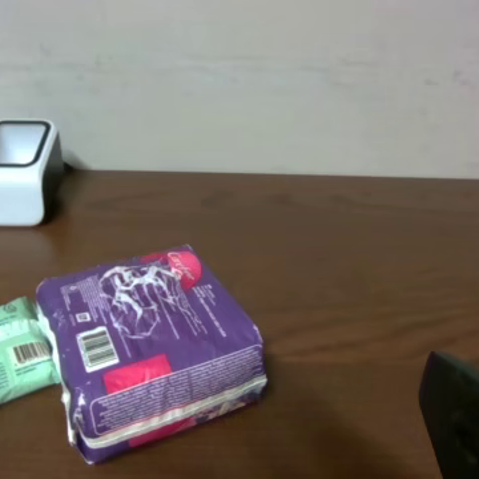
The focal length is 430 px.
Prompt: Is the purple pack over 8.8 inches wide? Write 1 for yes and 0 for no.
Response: 0

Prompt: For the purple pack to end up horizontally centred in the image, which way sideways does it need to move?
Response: right

